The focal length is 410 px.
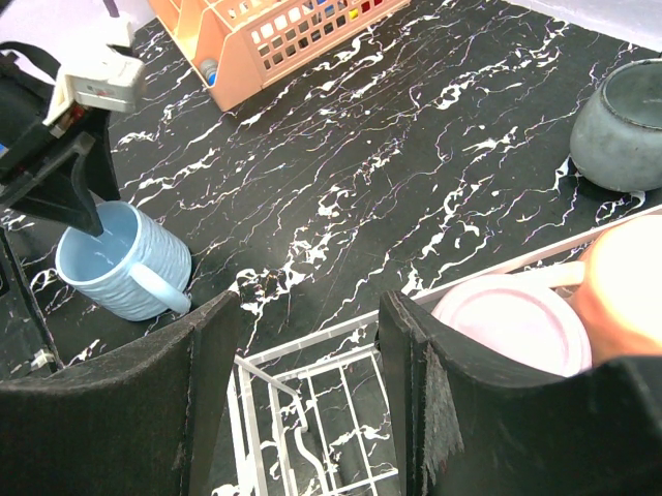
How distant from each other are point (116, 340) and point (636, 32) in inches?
26.28

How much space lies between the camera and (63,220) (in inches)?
14.31

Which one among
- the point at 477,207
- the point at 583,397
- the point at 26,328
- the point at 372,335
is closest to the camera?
the point at 583,397

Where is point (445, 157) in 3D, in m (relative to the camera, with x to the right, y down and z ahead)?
(0.123, -0.102, 0.439)

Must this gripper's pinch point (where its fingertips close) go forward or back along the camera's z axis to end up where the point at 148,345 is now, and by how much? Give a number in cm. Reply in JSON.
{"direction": "back", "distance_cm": 5.9}

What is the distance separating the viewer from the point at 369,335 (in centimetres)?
36.5

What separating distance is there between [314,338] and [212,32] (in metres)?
0.487

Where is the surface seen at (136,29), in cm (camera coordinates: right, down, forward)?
(-36.2, -41.1, 74.4)

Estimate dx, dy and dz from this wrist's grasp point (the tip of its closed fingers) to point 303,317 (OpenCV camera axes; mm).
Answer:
(-19, 46, 239)

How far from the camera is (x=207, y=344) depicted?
104 mm

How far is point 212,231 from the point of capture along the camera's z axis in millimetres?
464

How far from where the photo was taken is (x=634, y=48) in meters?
0.453

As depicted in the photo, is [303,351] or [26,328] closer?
[303,351]

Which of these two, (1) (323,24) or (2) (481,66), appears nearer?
(2) (481,66)

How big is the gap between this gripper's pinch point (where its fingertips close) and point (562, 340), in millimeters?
140

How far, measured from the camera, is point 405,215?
416mm

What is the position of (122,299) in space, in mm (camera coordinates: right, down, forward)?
(-198, 45, 383)

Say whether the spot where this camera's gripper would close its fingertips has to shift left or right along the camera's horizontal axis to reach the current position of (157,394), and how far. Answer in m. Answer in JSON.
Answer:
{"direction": "left", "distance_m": 0.024}

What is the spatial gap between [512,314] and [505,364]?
153 mm

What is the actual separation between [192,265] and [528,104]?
41.1cm

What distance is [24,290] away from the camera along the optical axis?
0.491 meters

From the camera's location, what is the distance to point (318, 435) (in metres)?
0.334

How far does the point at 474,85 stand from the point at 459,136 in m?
0.083

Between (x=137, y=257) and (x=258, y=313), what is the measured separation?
0.123 meters

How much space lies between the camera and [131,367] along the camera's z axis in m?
0.075

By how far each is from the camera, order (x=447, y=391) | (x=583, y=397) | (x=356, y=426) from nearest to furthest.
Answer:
(x=583, y=397) < (x=447, y=391) < (x=356, y=426)

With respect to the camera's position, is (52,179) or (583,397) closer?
(583,397)
